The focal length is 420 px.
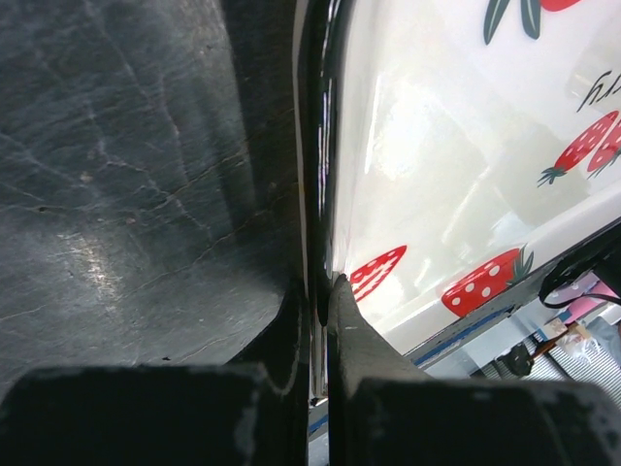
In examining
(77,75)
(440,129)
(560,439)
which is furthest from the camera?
(440,129)

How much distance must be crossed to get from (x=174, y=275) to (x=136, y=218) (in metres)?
0.024

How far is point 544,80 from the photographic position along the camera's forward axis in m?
0.130

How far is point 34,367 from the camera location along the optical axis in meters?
0.107

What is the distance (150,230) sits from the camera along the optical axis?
0.093 metres

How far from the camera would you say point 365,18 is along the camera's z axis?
0.080 metres

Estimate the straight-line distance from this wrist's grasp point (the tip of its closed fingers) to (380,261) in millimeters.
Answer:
30

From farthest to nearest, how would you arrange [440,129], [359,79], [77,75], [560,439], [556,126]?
1. [556,126]
2. [440,129]
3. [359,79]
4. [77,75]
5. [560,439]

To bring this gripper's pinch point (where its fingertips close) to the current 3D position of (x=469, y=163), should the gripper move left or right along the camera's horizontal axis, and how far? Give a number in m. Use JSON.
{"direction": "right", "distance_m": 0.052}

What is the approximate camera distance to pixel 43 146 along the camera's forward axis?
67 mm

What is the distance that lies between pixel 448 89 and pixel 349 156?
0.032 metres

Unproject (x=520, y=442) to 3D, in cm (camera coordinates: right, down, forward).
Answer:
(1.5, 1.5, 3.0)

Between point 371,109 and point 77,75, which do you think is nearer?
point 77,75

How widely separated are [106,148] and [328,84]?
1.74 inches

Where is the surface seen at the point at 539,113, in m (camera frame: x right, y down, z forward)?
(0.080, -0.042, 0.144)

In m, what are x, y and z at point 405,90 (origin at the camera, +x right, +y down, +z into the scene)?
(0.023, -0.034, 0.101)

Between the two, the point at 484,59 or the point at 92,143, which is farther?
the point at 484,59

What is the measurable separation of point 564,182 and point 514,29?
0.140 metres

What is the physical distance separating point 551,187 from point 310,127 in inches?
6.69

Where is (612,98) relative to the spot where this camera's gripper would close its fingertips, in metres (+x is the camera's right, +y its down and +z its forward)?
(0.120, -0.074, 0.017)

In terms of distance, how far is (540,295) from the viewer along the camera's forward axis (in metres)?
0.473

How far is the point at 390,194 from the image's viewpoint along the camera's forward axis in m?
0.133

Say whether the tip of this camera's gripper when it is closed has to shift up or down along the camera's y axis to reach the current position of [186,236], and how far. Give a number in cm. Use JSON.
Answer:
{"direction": "up", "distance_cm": 1.8}

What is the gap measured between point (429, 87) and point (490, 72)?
2.2cm

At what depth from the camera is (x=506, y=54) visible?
11.0 centimetres

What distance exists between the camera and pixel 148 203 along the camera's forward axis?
0.086 meters

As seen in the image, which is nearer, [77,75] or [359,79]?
[77,75]
